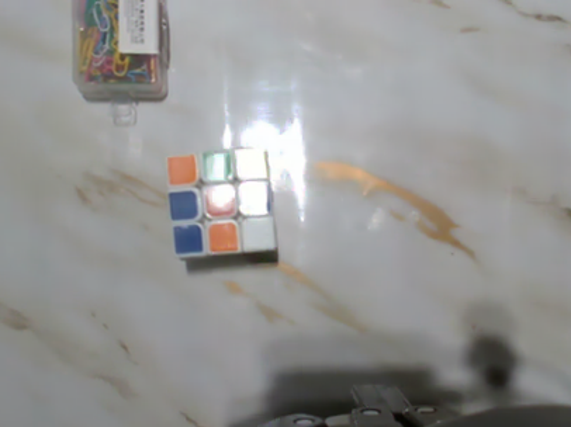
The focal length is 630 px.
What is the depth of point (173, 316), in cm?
38.7
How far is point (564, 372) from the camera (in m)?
0.383
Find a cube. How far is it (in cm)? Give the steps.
Position in the image: (221, 190)
Edges: (169, 209), (272, 198)
Apparent span = √((272 - 169)² + (209 - 198)²) = 104 px
Real span ≈ 5.5 cm
Depth = focal length · real span / apparent span = 630 · 5.5 / 104 = 33.3 cm
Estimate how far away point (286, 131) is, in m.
0.387
